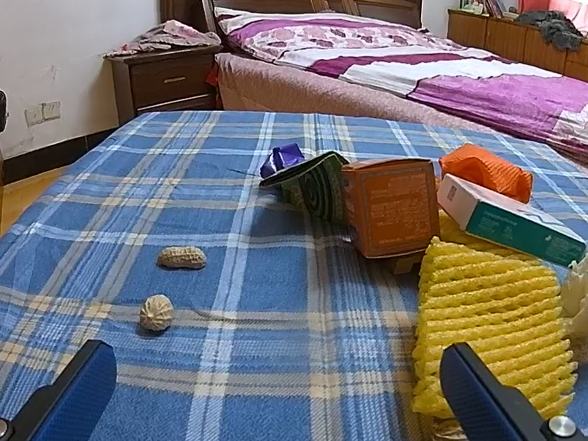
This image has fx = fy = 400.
Operator: If a marble started at the orange box near <389, 196> and rolled straight toward the right edge of the photo, would it cross the photo's centre line?
Robot: No.
Operator: Would cropping away the left half of this picture keep the orange box near <389, 196> in view?
Robot: Yes.
